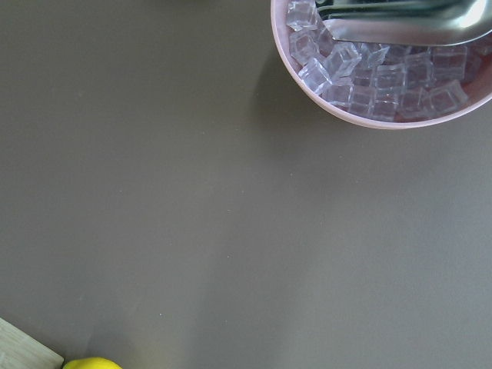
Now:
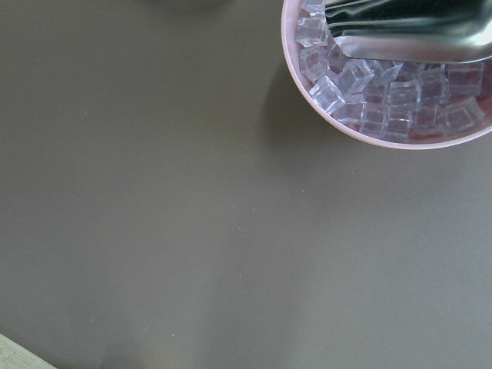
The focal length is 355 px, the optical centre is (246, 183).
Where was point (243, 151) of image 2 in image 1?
[234, 134]
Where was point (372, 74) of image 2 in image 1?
[359, 57]
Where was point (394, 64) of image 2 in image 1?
[381, 46]
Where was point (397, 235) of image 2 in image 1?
[382, 218]
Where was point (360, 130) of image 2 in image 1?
[348, 112]
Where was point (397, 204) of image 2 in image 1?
[383, 188]
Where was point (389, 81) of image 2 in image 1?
[376, 65]
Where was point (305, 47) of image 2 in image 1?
[295, 30]
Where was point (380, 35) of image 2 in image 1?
[367, 18]
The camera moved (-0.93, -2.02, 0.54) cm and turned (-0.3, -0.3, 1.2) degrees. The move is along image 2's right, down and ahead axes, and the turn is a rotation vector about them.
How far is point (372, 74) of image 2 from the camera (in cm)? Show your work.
In image 1: (359, 57)
Lens distortion: small
Corrected for the turn = (359, 57) rotated by (0.3, 0.3, -1.2) degrees = (359, 52)
Parallax in y = 52 - 74 = -22 px
Pixels from centre = 52 - 183 = -131 px
Depth = (focal length · move down - pixels from centre · move ahead) / parallax = (355 · (-2.02) - (-131) · 0.54) / (-22) = (-717.1 - (-70.74)) / (-22) = -646.36 / (-22) = 29.4 cm
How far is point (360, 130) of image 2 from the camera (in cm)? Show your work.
In image 1: (348, 112)
Lens distortion: small
Corrected for the turn = (348, 112) rotated by (0.3, 0.3, -1.2) degrees = (349, 108)
Parallax in y = 108 - 130 = -22 px
Pixels from centre = 108 - 183 = -75 px
Depth = (focal length · move down - pixels from centre · move ahead) / parallax = (355 · (-2.02) - (-75) · 0.54) / (-22) = (-717.1 - (-40.5)) / (-22) = -676.6 / (-22) = 30.8 cm
